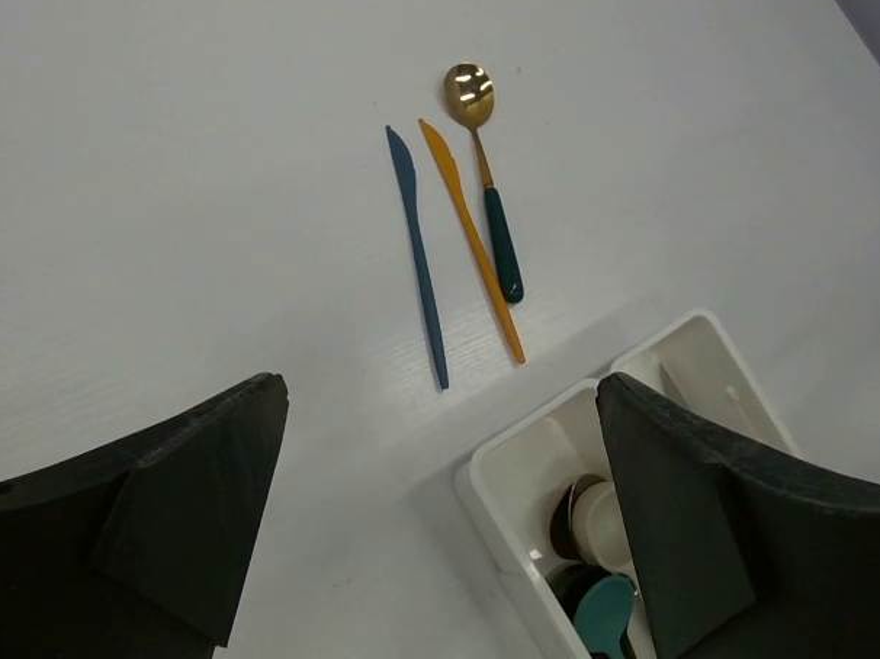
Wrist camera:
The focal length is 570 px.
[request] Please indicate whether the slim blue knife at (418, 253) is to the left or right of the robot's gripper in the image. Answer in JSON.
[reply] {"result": "left"}
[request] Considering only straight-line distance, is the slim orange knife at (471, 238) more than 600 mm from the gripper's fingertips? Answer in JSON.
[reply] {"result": false}
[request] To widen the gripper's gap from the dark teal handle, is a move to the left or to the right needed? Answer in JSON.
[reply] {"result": "left"}
